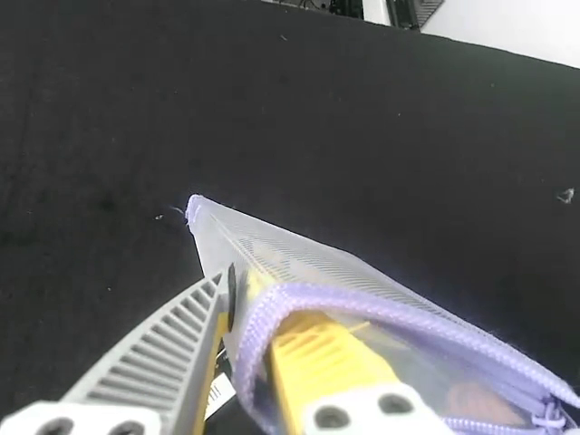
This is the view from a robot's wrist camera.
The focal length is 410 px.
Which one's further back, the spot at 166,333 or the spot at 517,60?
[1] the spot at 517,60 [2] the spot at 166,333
1

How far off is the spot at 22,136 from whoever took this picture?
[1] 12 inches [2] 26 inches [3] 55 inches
1

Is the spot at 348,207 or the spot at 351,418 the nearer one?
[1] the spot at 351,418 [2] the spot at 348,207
1

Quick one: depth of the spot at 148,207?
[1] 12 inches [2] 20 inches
1

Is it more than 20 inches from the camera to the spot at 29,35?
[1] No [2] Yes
1

